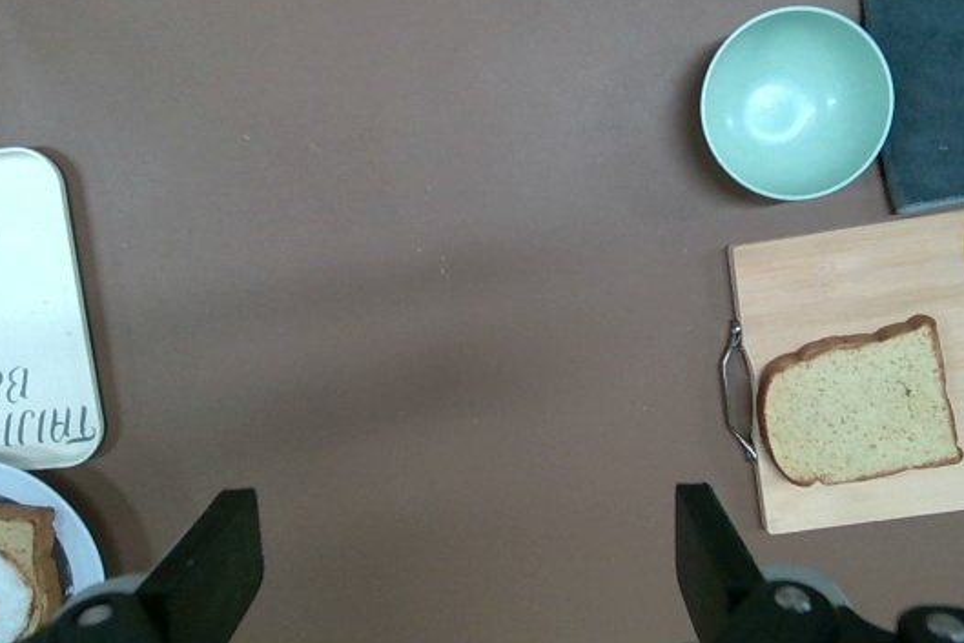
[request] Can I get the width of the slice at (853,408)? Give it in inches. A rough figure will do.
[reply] 5 in.
